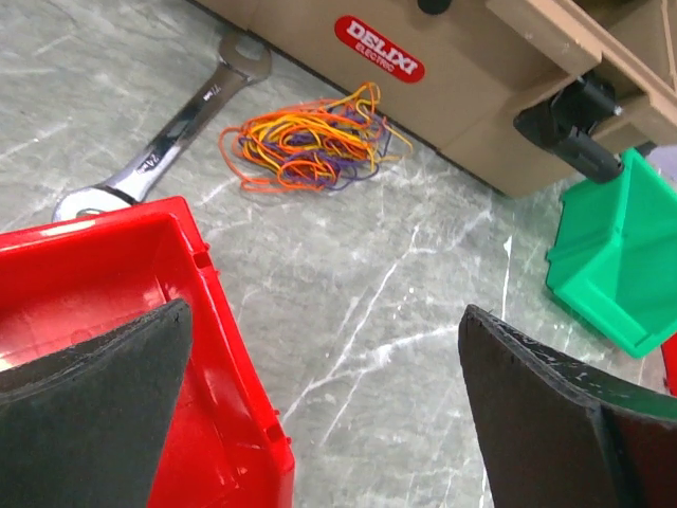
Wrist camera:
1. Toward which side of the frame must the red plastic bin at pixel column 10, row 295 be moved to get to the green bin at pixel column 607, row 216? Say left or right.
right
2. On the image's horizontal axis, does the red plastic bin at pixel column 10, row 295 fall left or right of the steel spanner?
left
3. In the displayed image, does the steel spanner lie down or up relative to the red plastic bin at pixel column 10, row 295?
up
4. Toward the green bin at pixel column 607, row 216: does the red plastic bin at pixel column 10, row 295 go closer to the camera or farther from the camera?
farther
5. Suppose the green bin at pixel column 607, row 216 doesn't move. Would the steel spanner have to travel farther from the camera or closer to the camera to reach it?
farther
